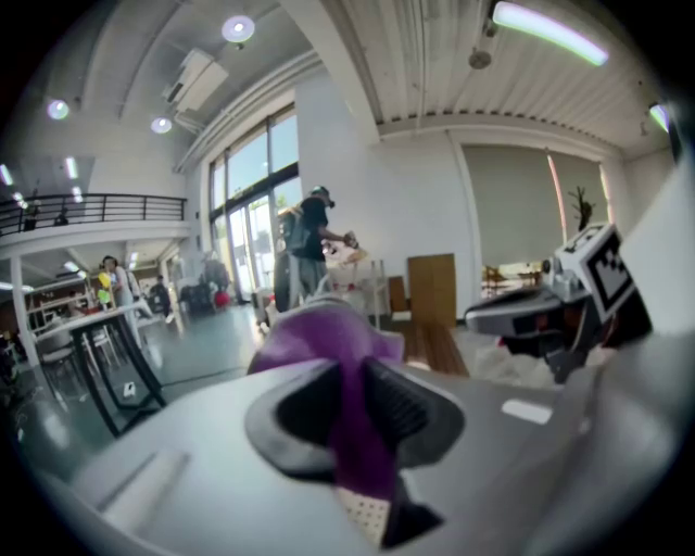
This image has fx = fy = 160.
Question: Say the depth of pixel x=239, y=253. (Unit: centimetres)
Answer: 328.4 cm

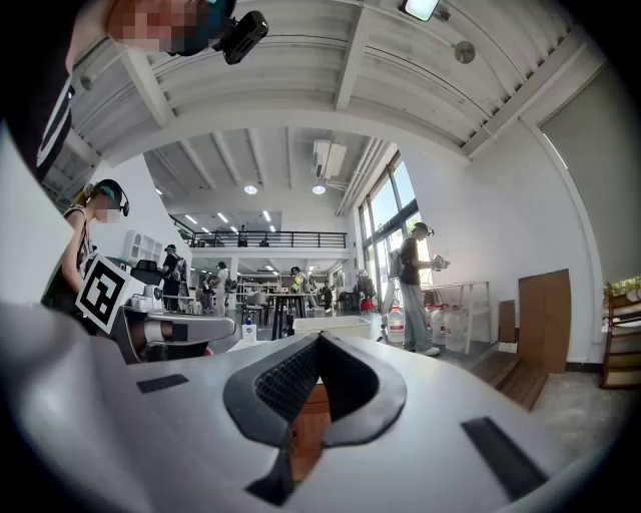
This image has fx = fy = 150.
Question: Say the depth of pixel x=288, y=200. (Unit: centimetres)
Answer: 456.6 cm

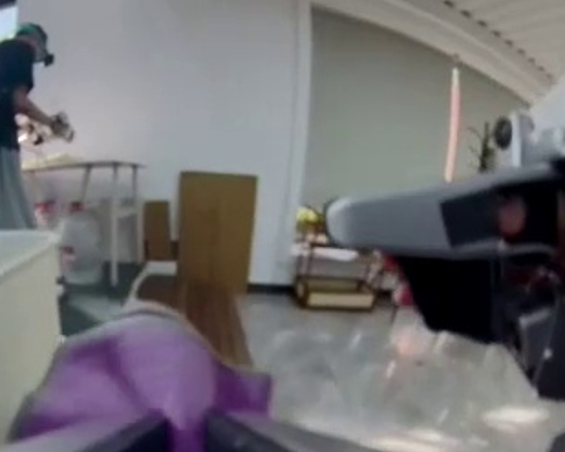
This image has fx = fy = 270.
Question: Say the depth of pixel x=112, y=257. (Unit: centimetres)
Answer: 134.6 cm

